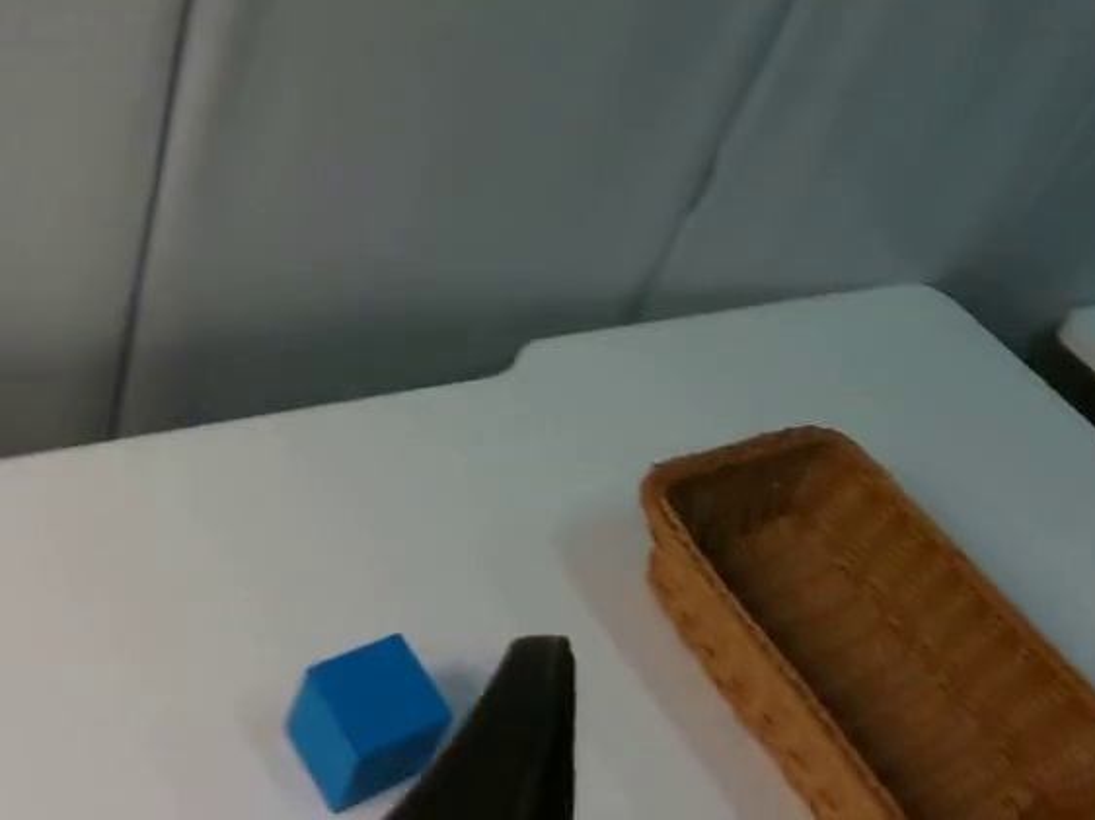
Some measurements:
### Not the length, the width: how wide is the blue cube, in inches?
2.7 in.

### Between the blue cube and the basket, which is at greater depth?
The basket.

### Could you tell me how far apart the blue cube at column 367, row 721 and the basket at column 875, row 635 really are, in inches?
13.8 in.

